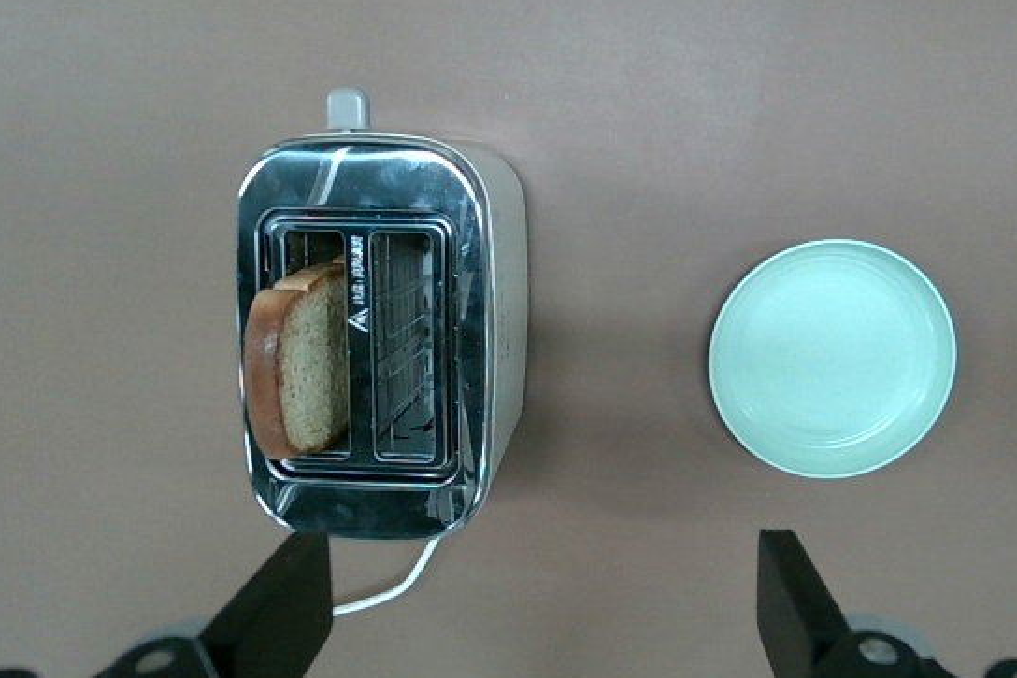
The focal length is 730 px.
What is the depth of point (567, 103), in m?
0.58
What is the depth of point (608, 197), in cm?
59.2
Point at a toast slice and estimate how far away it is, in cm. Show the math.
Position in the image: (294, 342)
Edges: (292, 274), (298, 453)
Size in pixels = sqrt((298 - 292)^2 + (453 - 274)^2) = 179 px
Physical size: about 10.2 cm
Depth = focal length * physical size / size in pixels = 730 * 10.2 / 179 = 41.6 cm
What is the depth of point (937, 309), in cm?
57.7
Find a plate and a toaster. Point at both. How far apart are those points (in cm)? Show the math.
Plate: pixel (834, 339), depth: about 59.5 cm
Toaster: pixel (423, 215), depth: about 41.5 cm
Gap in the image plane: about 30.8 cm
Depth gap = 59.5 - 41.5 = 18.0 cm
Total distance = sqrt(gap in the image plane^2 + depth gap^2) = sqrt(30.8^2 + 18.0^2) = 35.7 cm
